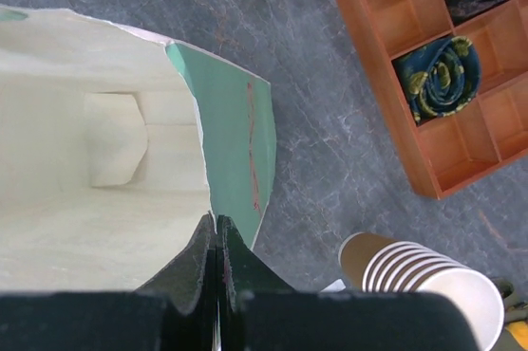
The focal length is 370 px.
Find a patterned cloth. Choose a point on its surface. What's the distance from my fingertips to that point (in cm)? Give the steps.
Where the fingertips would meet: pixel (217, 225), depth ~ 14.9 cm
Patterned cloth: pixel (440, 73), depth ~ 41.6 cm
Forward = object depth - fingertip depth = 41.6 - 14.9 = 26.7 cm
Right of the fingertips ~ 24.8 cm
Down from the fingertips ~ -13.4 cm
Straight-line distance = sqrt(forward**2 + right**2 + down**2) = sqrt(26.7**2 + 24.8**2 + (-13.4)**2) = 38.8 cm
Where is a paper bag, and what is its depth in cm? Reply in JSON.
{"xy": [84, 138], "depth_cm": 37.8}
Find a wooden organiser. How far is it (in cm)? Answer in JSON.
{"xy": [393, 16], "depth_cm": 44.7}
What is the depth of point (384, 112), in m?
0.456
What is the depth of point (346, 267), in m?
0.449
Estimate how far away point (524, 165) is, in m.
0.495
